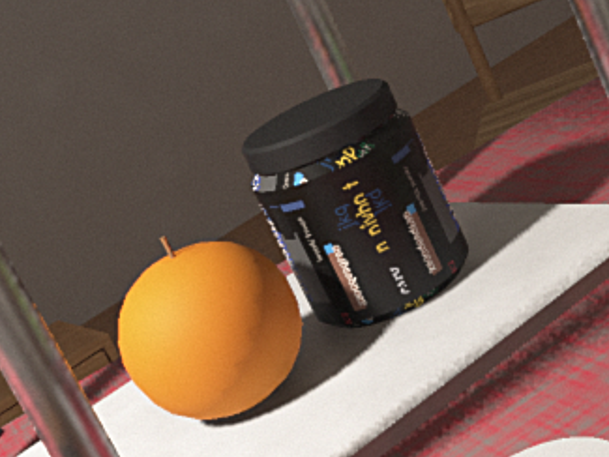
Question: Is point [32, 399] further back in the scene than point [362, 90]? True or false?
Answer: false

Question: Estimate the camera's range to point [19, 328].
Answer: about 43.9 centimeters

Question: Give me the range from the camera to point [102, 439].
Answer: about 45.6 centimeters

